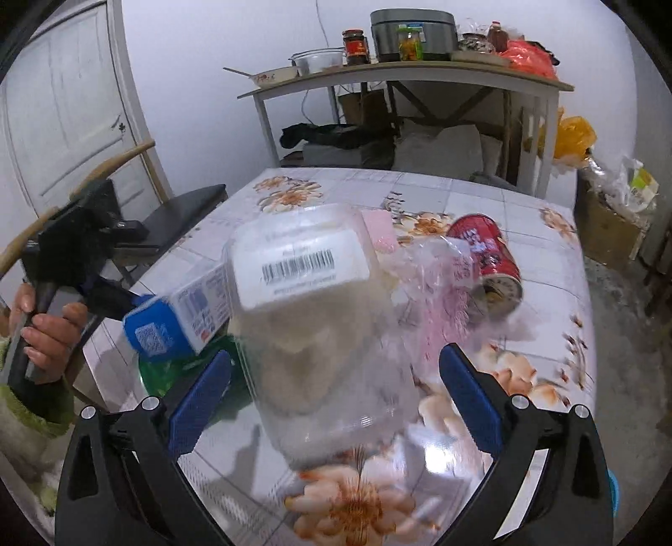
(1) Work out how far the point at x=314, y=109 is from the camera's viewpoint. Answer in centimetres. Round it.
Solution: 139 centimetres
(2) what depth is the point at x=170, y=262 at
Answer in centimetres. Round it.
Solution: 38 centimetres
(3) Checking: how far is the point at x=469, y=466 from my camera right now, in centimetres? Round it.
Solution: 12 centimetres
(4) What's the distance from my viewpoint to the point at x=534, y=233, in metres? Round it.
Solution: 0.29 metres
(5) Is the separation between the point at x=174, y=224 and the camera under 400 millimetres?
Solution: no
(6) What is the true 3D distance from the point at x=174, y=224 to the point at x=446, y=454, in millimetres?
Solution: 837 millimetres
